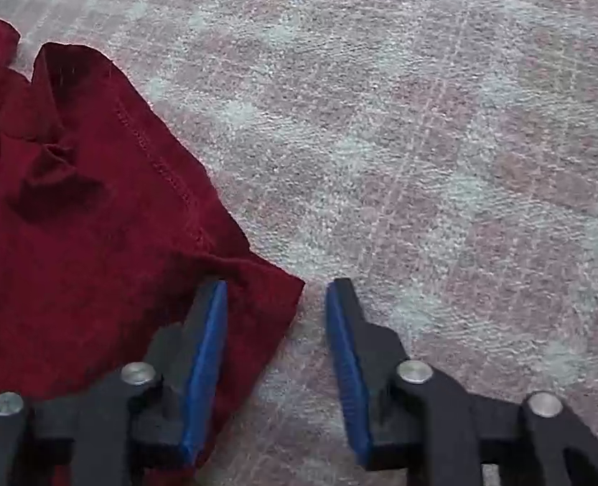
point (x=123, y=230) z-depth: 6.3in
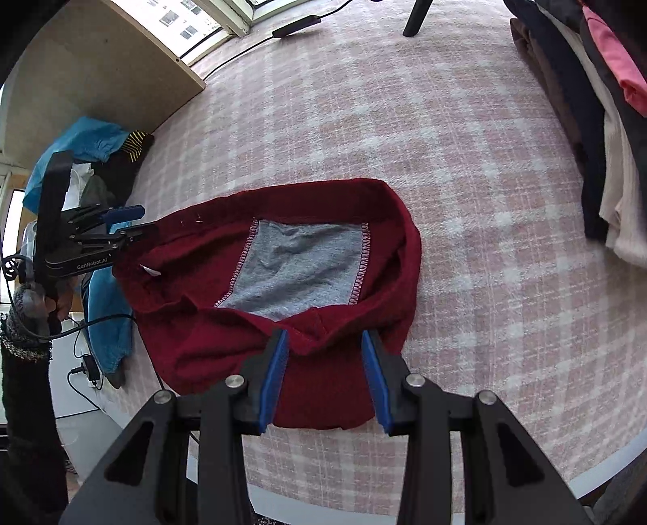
point (x=258, y=237) z-depth: 7.8in
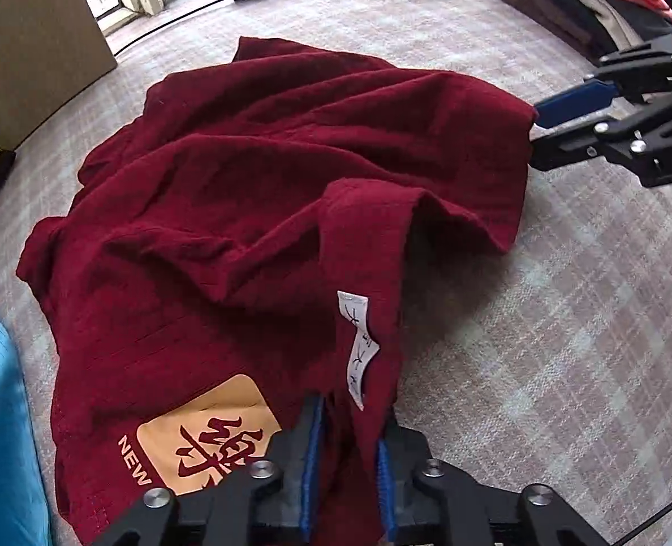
point (x=405, y=124) z-depth: 6.1in
